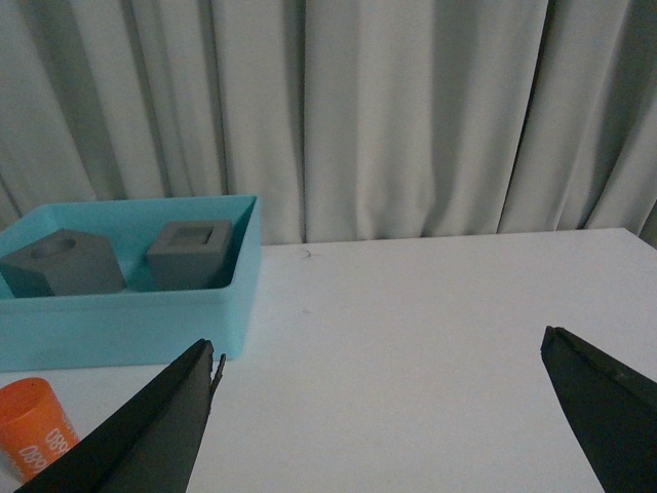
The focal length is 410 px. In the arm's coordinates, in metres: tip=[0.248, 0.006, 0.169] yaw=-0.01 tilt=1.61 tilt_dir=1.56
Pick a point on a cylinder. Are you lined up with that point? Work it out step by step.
Cylinder: pixel (31, 437)
Where the gripper would land if it went straight down: below the picture
Offset right in the picture ≈ -0.245 m
Offset up in the picture ≈ 0.132 m
Picture right, in the arm's axes = (cos(yaw), sin(yaw)) = (cos(-0.01), sin(-0.01)) = (1.000, -0.010)
Picture up, in the arm's axes = (-sin(yaw), cos(yaw)) = (0.010, 1.000)
Move = offset right * picture right + offset up * picture up = -0.245 * (1.000, -0.010) + 0.132 * (0.010, 1.000) = (-0.244, 0.134) m
Goal = tip + move = (0.248, 0.006) + (-0.244, 0.134) = (0.004, 0.140) m
Length of the move = sqrt((-0.244)^2 + 0.134^2) = 0.278 m
Lined up (within 0.02 m)? 0.278 >= 0.02, so no
